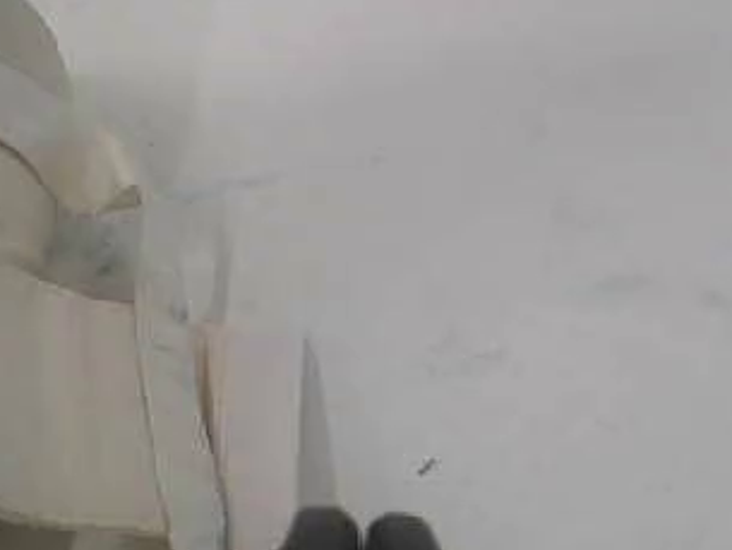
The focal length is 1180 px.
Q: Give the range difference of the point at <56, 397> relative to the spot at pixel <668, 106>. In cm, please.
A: -18.0
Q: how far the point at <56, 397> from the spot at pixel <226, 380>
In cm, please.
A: 6.6
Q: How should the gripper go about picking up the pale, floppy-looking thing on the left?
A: Pinch it gently by a free edge and lift slowly, since it looks thin and could shift or fold.
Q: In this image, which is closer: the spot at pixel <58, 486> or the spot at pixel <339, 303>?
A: spot at pixel <58, 486>
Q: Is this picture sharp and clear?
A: No, it looks soft and hazy, with washed-out colours and little contrast.
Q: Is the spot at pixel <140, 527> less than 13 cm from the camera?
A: no
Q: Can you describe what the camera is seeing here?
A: Most of the view is a plain, pale grey-white surface with faint smudges and one small dark mark. Along the left side are overlapping cream and whitish pieces that look like sheets or straps. Two dark, rounded gripper tips poke in at the bottom edge.
